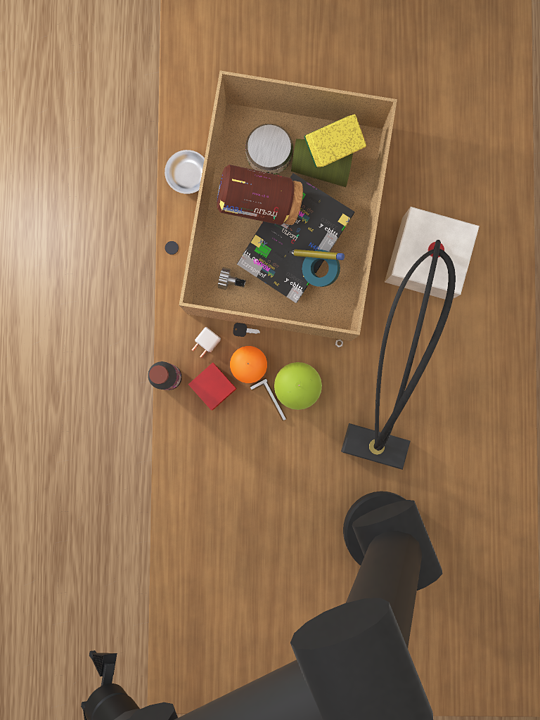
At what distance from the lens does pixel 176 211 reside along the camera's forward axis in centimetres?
129.4

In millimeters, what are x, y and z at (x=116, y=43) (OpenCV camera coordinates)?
(-419, -863, 1934)

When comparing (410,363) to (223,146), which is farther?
(223,146)

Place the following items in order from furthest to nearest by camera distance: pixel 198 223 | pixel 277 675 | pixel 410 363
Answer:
pixel 198 223 → pixel 410 363 → pixel 277 675

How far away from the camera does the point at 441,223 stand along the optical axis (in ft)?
3.987

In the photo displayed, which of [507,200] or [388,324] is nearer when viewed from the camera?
[388,324]

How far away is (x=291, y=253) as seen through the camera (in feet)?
3.996

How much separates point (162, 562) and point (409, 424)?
0.505m

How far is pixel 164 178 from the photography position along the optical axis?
129.7cm

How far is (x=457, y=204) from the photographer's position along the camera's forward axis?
4.252 ft

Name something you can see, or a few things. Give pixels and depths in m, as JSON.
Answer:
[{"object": "block", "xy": [212, 386], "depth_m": 1.232}, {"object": "hex key", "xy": [271, 395], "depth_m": 1.266}]

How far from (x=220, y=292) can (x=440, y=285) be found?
1.270 feet

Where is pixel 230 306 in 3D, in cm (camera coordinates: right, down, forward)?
(-7.2, -9.7, 128.1)

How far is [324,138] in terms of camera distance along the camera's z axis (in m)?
1.168

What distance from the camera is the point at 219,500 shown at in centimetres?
126.4

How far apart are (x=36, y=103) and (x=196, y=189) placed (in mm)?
904

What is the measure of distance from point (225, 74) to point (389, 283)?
1.494 feet

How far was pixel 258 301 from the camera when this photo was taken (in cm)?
128.2
